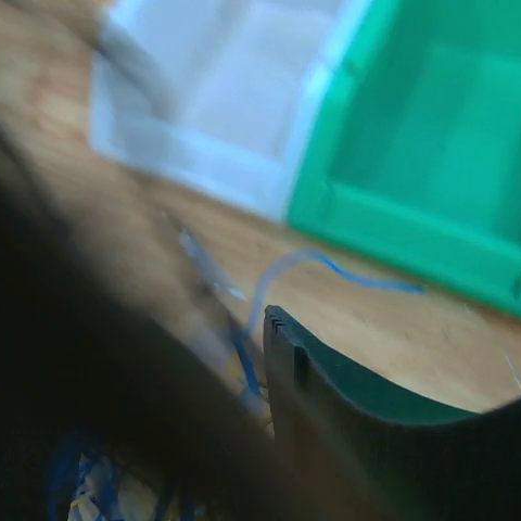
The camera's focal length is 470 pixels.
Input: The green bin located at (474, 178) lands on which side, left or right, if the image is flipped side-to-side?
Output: left
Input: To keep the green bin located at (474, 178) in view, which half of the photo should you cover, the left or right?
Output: left
